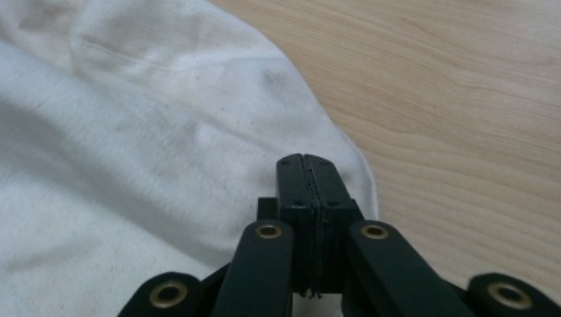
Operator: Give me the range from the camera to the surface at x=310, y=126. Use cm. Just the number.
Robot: 17
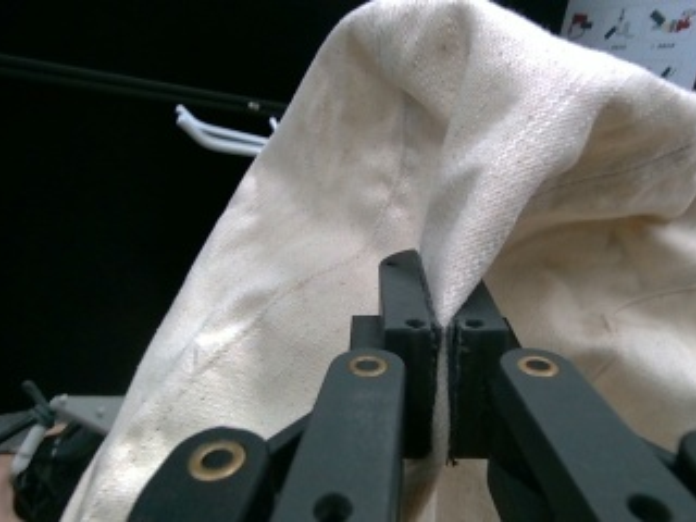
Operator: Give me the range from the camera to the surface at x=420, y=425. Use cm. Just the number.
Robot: 8
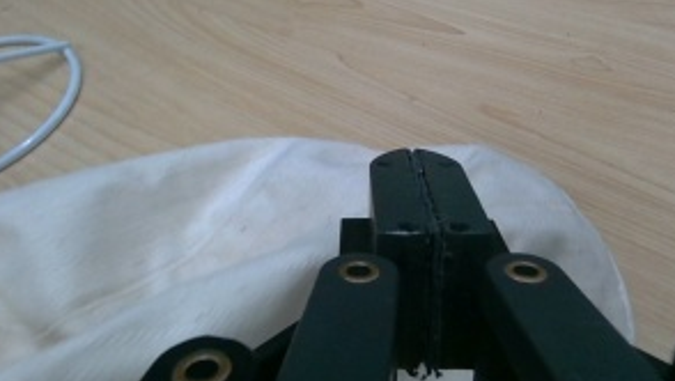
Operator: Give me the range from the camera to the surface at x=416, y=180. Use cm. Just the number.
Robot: 10
